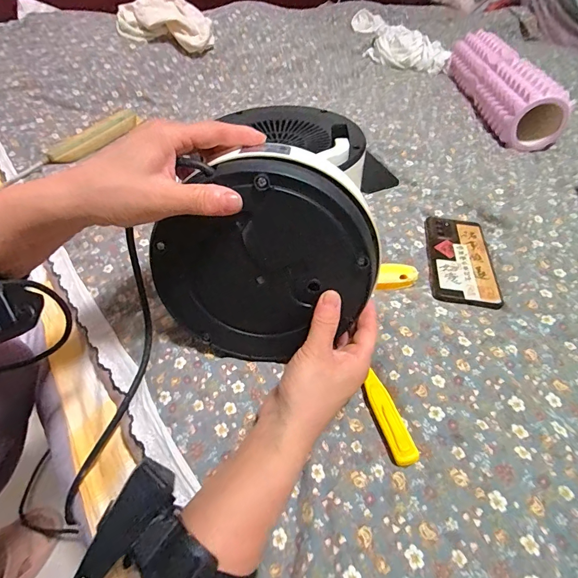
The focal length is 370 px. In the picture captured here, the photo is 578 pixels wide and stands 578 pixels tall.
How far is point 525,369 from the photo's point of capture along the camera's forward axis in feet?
1.157

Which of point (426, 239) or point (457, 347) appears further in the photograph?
point (426, 239)

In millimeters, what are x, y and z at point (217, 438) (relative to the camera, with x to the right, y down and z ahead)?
(-62, 130, 329)

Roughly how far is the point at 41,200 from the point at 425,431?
338 millimetres

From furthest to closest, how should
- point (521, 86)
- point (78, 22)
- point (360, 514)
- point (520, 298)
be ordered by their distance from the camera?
point (78, 22), point (521, 86), point (520, 298), point (360, 514)

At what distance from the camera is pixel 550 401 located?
33.2 cm

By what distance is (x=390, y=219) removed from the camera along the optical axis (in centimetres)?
53.5

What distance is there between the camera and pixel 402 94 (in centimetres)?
87.5

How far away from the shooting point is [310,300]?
337mm

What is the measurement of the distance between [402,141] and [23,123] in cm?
72.6

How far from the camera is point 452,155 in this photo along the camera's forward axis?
67.3 cm

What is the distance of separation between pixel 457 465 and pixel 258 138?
0.996ft

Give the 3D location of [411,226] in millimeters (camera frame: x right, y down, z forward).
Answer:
(176, -90, 528)

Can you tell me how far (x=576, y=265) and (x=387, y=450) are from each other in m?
0.346

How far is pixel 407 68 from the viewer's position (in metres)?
1.006

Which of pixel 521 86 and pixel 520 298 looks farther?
pixel 521 86

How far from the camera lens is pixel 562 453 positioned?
29.0 centimetres

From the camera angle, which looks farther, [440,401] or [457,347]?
[457,347]

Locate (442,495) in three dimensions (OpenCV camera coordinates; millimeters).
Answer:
(115, 154, 282)

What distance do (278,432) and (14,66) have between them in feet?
3.215

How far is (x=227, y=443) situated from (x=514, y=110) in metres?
0.800

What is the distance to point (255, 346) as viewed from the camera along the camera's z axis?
36.9cm

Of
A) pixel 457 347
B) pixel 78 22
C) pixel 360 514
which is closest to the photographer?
pixel 360 514
